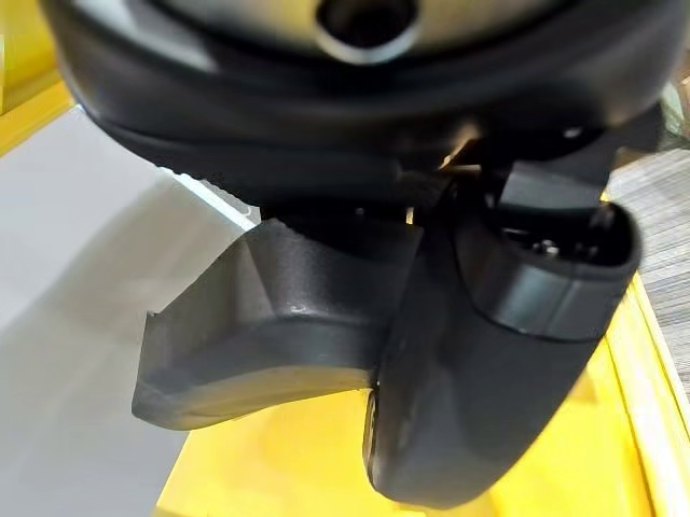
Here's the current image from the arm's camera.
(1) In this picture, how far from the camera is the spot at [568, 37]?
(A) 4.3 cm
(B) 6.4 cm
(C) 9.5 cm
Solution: (A) 4.3 cm
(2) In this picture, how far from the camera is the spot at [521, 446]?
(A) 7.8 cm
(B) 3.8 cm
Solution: (A) 7.8 cm
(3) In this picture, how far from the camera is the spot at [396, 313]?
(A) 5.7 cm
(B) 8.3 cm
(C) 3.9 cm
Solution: (B) 8.3 cm
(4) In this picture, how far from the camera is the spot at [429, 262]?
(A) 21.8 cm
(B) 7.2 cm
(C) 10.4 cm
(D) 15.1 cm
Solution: (B) 7.2 cm
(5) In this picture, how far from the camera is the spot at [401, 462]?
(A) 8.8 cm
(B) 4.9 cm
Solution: (A) 8.8 cm
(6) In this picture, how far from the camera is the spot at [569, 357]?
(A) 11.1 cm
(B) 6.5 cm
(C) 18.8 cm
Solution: (B) 6.5 cm
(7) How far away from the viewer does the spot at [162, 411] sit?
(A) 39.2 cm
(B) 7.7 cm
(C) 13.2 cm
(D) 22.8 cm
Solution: (C) 13.2 cm
